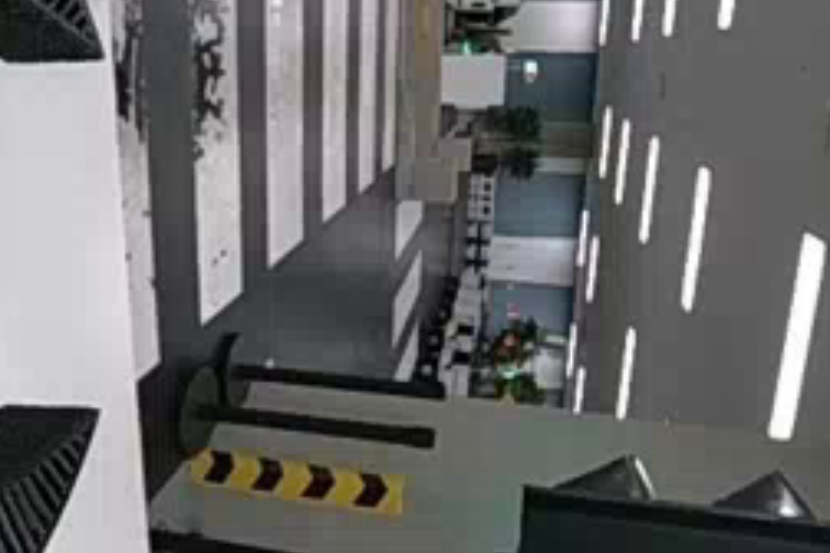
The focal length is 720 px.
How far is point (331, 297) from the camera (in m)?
4.553
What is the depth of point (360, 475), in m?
2.507
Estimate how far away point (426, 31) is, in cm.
711.5
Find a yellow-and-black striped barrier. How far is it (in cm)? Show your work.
Position in the image: (284, 478)
Edge pixels: (191, 467), (403, 497)
Apparent size = sqrt((403 - 191)^2 + (497 - 467)^2) = 214 px
Real size ≈ 78.4 cm
Depth = focal length * real size / apparent size = 720 * 78.4 / 214 = 263.8 cm
